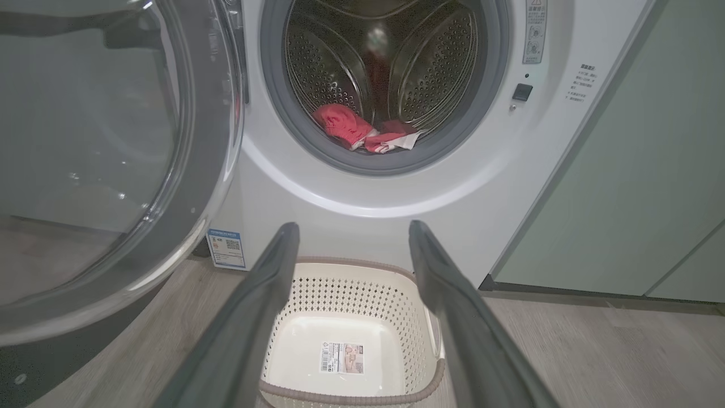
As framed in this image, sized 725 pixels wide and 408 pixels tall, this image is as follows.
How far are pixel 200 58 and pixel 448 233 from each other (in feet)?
1.571

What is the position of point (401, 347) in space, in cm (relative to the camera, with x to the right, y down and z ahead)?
(8.0, 27.7, 57.7)

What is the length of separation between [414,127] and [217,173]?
335mm

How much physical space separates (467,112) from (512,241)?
12.76 inches

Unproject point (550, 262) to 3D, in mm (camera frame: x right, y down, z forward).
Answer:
(424, 107, 619)

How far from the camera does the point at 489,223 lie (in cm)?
53.5

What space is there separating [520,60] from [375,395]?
1.964ft

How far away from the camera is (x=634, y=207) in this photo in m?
0.521

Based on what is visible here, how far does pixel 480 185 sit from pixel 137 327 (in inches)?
28.76

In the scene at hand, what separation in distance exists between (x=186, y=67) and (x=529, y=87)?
0.441 meters

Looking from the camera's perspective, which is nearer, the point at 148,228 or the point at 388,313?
the point at 148,228

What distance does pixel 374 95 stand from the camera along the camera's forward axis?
47.7 centimetres

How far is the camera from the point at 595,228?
555 mm

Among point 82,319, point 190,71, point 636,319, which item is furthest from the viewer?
point 636,319

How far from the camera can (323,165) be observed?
49.7 centimetres

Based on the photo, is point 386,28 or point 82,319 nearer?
point 82,319

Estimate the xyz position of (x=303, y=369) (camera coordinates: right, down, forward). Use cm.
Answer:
(-11.4, 29.6, 52.6)

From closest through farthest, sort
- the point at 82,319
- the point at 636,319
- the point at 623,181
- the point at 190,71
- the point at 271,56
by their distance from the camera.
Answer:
1. the point at 82,319
2. the point at 190,71
3. the point at 271,56
4. the point at 623,181
5. the point at 636,319

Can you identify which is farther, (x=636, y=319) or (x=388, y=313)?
(x=636, y=319)

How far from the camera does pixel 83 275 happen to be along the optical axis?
8.88 inches

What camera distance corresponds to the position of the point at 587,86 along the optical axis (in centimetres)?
38.0

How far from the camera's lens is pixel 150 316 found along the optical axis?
57.4cm

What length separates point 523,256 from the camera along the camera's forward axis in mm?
609
